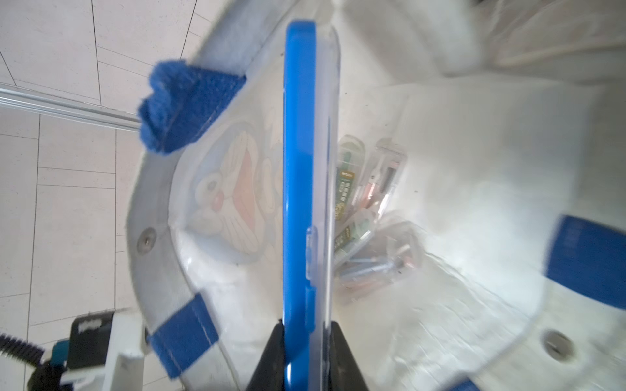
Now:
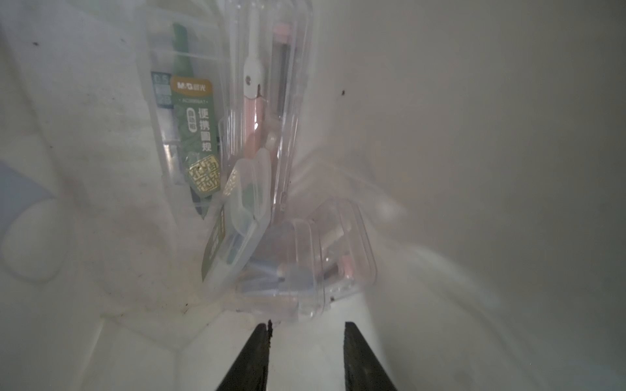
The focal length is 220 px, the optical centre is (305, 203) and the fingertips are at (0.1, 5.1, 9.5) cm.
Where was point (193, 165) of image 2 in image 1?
[334, 205]
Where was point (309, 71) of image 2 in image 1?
[401, 178]
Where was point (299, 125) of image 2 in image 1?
[391, 198]
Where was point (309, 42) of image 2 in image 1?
[404, 168]
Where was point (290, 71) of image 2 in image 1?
[394, 178]
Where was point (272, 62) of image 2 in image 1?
[385, 173]
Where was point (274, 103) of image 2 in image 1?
[381, 187]
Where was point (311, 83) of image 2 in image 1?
[401, 183]
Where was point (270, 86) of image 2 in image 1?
[381, 181]
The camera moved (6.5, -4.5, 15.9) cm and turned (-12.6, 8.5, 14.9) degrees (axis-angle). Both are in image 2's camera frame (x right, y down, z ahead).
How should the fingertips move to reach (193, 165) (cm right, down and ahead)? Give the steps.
Match in image 1: (334, 205)
Lens distortion: small
Without the rotation = (334, 205) rotated by (12.6, -8.5, -14.9) degrees = (295, 153)
Parallax in x = 295 - 193 = 102 px
Pixels from centre = 295 - 305 = -10 px
Depth = (focal length × move right - pixels from centre × move ahead) / parallax = (220 × 6.5 - (-10) × 15.9) / 102 = (1430 - (-159)) / 102 = 1589 / 102 = 15.6 cm
Right of the camera ≈ -8.0 cm
Down from the camera ≈ -2.5 cm
Offset = (right, down, depth) - fingertips = (-8.0, -2.5, 15.6) - (0.1, 5.1, 9.5) = (-8.1, -7.6, 6.1) cm
Is that point where the fingertips would close? no
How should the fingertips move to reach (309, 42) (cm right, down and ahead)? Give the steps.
Match in image 1: (404, 168)
Lens distortion: small, but non-square pixels can throw off triangulation
Estimated depth ≈ 11.8 cm
Right of the camera ≈ 0.2 cm
Down from the camera ≈ -8.1 cm
Offset = (right, down, depth) - fingertips = (0.2, -8.1, 11.8) - (0.1, 5.1, 9.5) = (0.1, -13.2, 2.3) cm
Is that point where the fingertips would close? no
